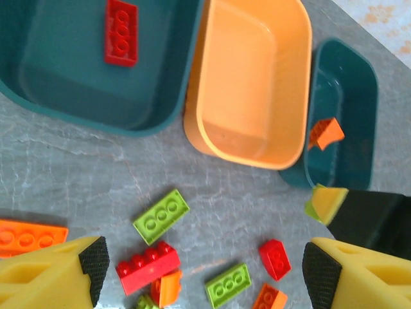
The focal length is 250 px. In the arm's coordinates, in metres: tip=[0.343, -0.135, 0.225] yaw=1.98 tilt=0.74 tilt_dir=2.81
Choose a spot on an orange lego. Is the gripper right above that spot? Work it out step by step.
Orange lego: at (327, 132)
Going straight down, the gripper lands at: (107, 200)
Error right in the image ≈ 0.332 m
Error up in the image ≈ 0.090 m
Image right, in the arm's axes = (cos(yaw), sin(yaw)) = (cos(1.98), sin(1.98)) = (-0.398, 0.917)
Image up, in the arm's axes = (-sin(yaw), cos(yaw)) = (-0.917, -0.398)
Move = error right * image right + error up * image up = 0.332 * (-0.398, 0.917) + 0.090 * (-0.917, -0.398) = (-0.215, 0.269) m
New position = tip + move = (0.343, -0.135) + (-0.215, 0.269) = (0.128, 0.134) m
Length of the move = sqrt((-0.215)^2 + 0.269^2) = 0.344 m
Lined up (within 0.02 m)? 0.344 >= 0.02, so no
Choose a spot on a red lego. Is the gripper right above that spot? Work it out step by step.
Red lego: at (121, 40)
Going straight down, the gripper lands at: (107, 200)
Error right in the image ≈ 0.009 m
Error up in the image ≈ 0.171 m
Image right, in the arm's axes = (cos(yaw), sin(yaw)) = (cos(1.98), sin(1.98)) = (-0.398, 0.917)
Image up, in the arm's axes = (-sin(yaw), cos(yaw)) = (-0.917, -0.398)
Move = error right * image right + error up * image up = 0.009 * (-0.398, 0.917) + 0.171 * (-0.917, -0.398) = (-0.160, -0.060) m
New position = tip + move = (0.343, -0.135) + (-0.160, -0.060) = (0.183, -0.195) m
Length of the move = sqrt((-0.160)^2 + (-0.060)^2) = 0.171 m
Lined up (within 0.02 m)? 0.171 >= 0.02, so no
